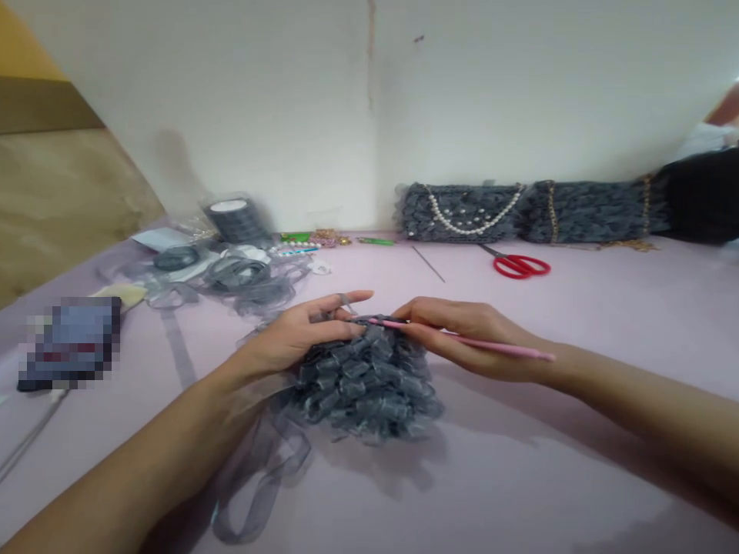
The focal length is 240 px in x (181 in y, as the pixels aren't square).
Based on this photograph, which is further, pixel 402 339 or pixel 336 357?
pixel 402 339

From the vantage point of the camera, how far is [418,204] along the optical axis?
47.1 cm

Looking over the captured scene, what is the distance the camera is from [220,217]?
0.442 m

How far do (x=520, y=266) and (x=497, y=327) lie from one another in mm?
323

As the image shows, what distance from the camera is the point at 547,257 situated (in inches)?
18.69

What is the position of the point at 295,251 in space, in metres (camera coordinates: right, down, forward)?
(-0.157, -0.069, 0.492)

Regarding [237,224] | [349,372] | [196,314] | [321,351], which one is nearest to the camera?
[349,372]

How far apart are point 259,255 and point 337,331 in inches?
12.94

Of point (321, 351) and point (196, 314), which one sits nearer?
point (321, 351)

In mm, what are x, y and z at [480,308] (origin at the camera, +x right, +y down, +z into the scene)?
(84, 32, 193)

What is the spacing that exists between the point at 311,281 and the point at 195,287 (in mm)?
208

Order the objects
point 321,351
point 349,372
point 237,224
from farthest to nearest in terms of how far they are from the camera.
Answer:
point 237,224
point 321,351
point 349,372

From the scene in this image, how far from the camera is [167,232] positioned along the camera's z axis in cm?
51.8

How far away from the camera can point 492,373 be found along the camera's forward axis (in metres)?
0.185

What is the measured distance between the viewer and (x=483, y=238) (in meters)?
0.515

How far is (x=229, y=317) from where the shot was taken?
1.145 ft

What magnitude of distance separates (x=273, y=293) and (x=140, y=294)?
248mm

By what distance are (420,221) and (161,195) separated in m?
0.556

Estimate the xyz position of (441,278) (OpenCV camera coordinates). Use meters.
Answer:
(0.122, 0.004, 0.428)

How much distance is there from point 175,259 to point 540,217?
2.367 ft

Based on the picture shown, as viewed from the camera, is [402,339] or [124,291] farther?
[124,291]

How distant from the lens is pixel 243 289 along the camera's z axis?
367 millimetres

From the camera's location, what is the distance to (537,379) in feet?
0.609
